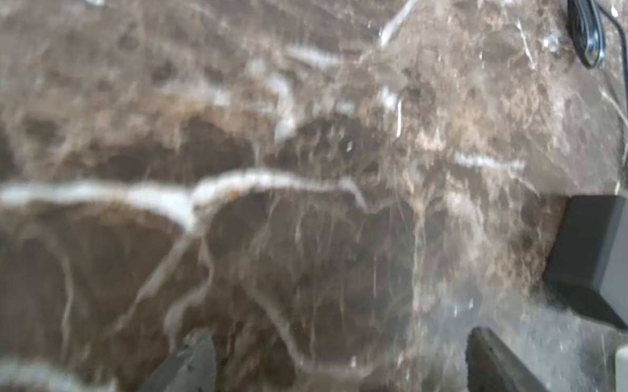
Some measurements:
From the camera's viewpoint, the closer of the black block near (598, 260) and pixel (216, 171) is pixel (216, 171).
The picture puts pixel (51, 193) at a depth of 9.1 cm.
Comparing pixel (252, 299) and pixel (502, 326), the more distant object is pixel (502, 326).
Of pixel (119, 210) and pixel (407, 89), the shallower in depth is pixel (119, 210).
